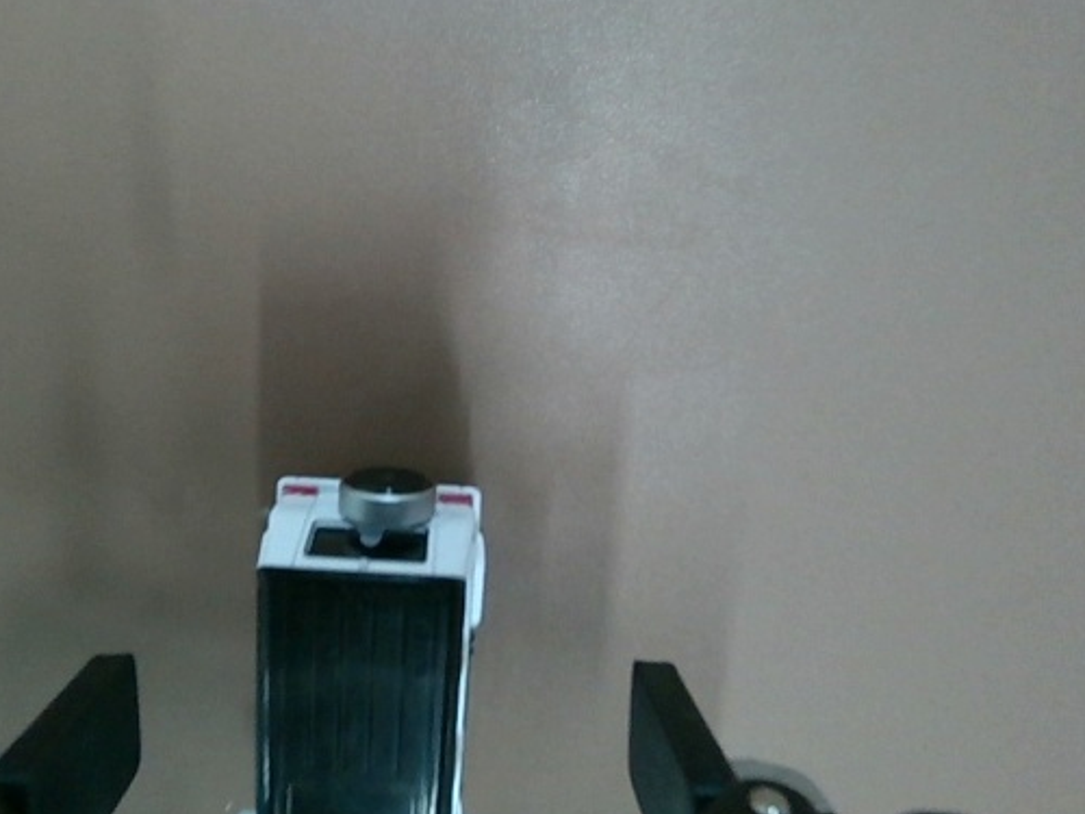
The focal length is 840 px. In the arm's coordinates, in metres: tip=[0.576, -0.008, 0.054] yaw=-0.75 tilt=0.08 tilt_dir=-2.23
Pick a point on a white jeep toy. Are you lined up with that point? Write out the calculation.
White jeep toy: at (363, 710)
Spot straight below the gripper: (393, 668)
Gap right in the picture ~ -0.007 m
Gap up in the picture ~ -0.009 m
Picture right, in the arm's axes = (cos(yaw), sin(yaw)) = (cos(-0.75), sin(-0.75)) = (0.732, -0.682)
Picture up, in the arm's axes = (-sin(yaw), cos(yaw)) = (0.682, 0.732)
Move = gap right * picture right + gap up * picture up = -0.007 * (0.732, -0.682) + (-0.009) * (0.682, 0.732) = (-0.011, -0.002) m
New position = tip + move = (0.576, -0.008) + (-0.011, -0.002) = (0.565, -0.010) m
Distance to move = sqrt((-0.011)**2 + (-0.002)**2) = 0.011 m
Lined up (within 0.02 m)? 0.011 < 0.02, so yes
